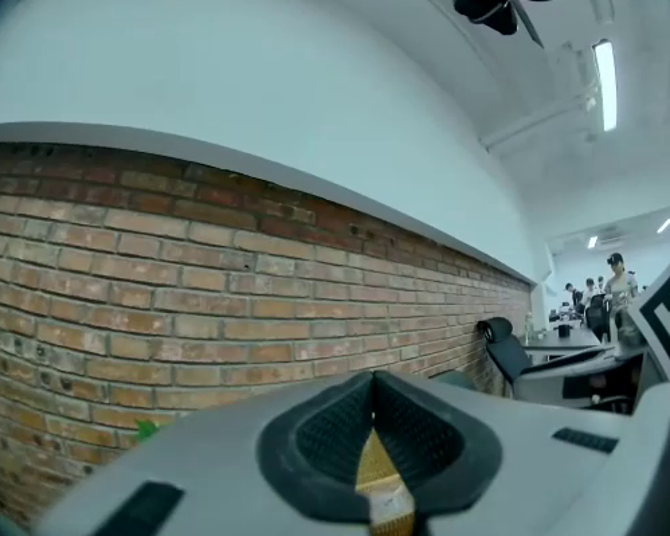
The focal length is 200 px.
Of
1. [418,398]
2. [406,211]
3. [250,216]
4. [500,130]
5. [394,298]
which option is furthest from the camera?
[500,130]

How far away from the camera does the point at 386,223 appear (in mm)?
813

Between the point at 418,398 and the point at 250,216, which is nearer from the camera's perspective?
the point at 418,398

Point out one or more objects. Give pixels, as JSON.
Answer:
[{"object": "box", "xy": [383, 474]}]

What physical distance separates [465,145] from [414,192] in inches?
42.48

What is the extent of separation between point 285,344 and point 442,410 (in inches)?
20.73

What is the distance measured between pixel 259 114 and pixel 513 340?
68.04 inches

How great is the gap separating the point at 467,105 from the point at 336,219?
2.205 meters

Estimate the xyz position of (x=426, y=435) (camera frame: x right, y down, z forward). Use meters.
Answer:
(0.033, 0.067, 0.060)

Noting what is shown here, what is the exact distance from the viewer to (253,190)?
0.571m

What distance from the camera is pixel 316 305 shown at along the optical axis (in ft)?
1.968

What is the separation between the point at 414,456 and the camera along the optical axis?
0.064m

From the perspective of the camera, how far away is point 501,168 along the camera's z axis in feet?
6.206

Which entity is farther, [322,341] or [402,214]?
[402,214]

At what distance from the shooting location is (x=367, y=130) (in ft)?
2.143

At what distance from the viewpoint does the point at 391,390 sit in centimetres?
8.6

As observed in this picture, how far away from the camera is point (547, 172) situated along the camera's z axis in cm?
199.7

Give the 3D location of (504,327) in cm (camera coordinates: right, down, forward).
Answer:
(105.7, 37.8, 98.0)
